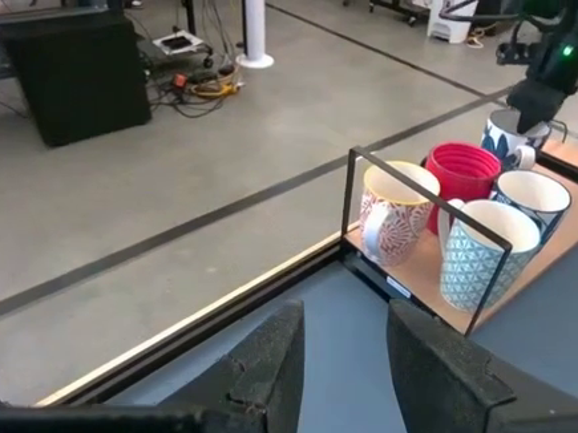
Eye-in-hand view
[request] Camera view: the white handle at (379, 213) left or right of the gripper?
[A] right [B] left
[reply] [A] right
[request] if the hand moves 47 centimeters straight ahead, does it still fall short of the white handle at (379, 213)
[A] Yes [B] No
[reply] [B] No
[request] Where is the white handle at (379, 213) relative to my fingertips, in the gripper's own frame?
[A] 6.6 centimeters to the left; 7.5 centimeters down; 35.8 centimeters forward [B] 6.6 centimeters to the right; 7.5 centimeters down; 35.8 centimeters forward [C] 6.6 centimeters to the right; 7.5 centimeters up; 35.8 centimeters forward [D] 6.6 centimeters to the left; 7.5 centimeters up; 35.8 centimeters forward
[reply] [B] 6.6 centimeters to the right; 7.5 centimeters down; 35.8 centimeters forward
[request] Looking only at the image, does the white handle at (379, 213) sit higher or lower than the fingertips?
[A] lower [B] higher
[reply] [B] higher
